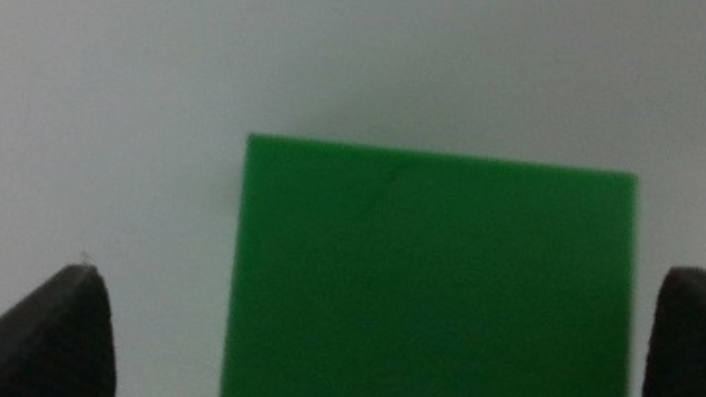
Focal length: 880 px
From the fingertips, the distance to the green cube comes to 0.007 meters.
